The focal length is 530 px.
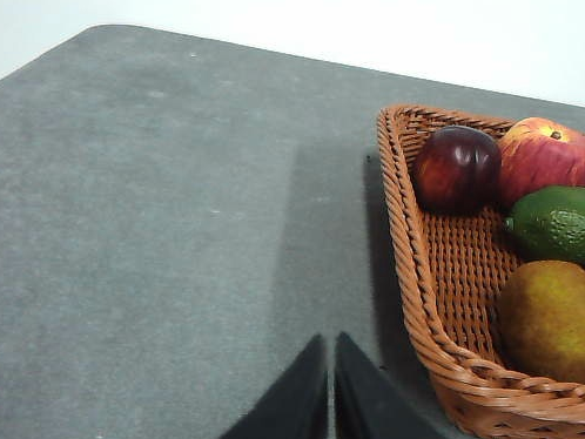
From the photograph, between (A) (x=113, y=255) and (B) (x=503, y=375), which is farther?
(A) (x=113, y=255)

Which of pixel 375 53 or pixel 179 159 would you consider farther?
pixel 375 53

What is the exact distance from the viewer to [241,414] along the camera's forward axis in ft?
0.784

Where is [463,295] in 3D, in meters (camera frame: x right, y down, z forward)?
(0.103, 0.046, 0.314)

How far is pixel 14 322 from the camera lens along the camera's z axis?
0.883 ft

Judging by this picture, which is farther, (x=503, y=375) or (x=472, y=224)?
(x=472, y=224)

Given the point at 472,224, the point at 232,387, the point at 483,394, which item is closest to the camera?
the point at 483,394

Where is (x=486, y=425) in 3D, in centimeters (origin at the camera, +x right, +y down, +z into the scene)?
(8.6, 9.1, 23.1)

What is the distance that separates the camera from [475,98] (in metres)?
0.679

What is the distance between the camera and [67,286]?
294 millimetres

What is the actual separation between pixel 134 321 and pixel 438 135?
0.781ft

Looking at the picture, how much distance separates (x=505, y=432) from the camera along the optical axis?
234 millimetres

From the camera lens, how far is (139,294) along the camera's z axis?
0.296 m

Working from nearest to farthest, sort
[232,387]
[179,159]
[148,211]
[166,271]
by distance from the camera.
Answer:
[232,387]
[166,271]
[148,211]
[179,159]

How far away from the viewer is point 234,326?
0.930 feet

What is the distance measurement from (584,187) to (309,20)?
0.442m

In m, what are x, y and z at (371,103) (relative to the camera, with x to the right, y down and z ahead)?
(0.090, -0.132, 0.602)

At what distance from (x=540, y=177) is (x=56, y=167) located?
13.41 inches

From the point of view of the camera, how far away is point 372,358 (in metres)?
0.276

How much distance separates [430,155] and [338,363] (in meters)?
0.287

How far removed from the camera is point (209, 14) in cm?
68.6

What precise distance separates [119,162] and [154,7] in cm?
35.7

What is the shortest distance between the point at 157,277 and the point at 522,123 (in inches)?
11.04
